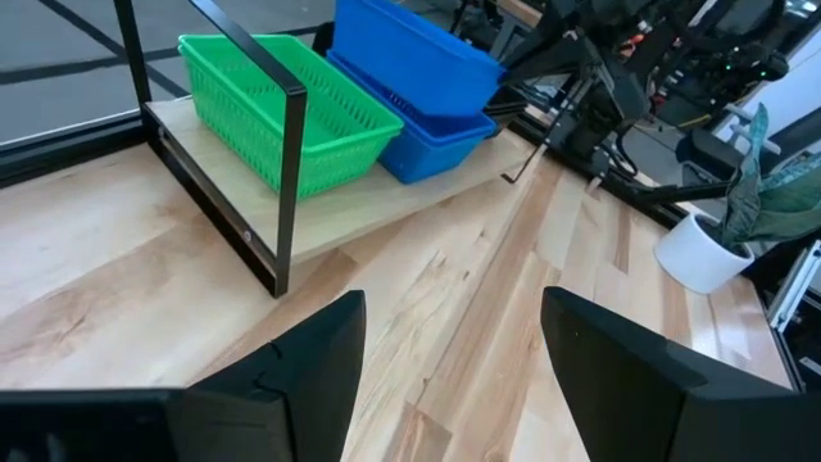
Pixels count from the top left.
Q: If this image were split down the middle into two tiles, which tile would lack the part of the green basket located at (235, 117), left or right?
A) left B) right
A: B)
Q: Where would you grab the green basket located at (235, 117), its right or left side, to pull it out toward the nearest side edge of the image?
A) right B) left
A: B)
